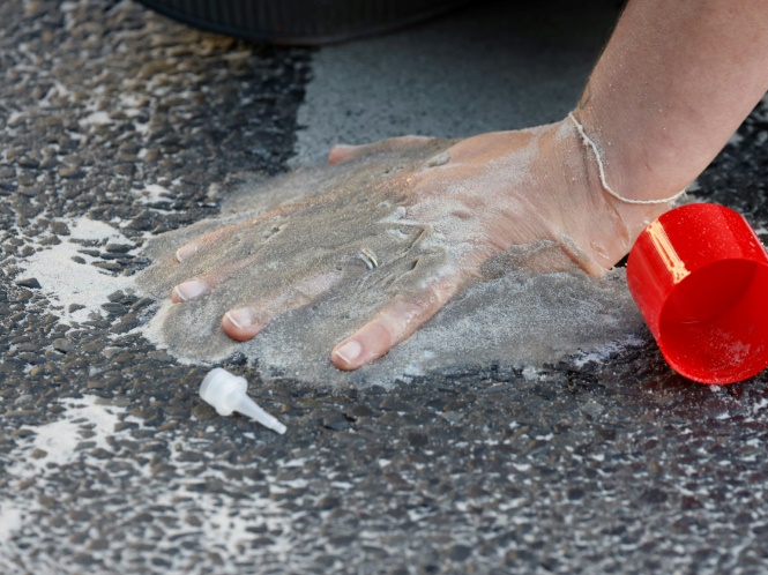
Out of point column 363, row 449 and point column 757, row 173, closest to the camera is point column 363, row 449.
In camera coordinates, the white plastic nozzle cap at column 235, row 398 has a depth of fifty-seven centimetres.
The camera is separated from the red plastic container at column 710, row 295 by sixty-one centimetres.
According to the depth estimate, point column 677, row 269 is fifty-seven centimetres from the camera.
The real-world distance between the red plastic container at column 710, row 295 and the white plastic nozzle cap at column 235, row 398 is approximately twenty centimetres.
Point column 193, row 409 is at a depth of fifty-eight centimetres.
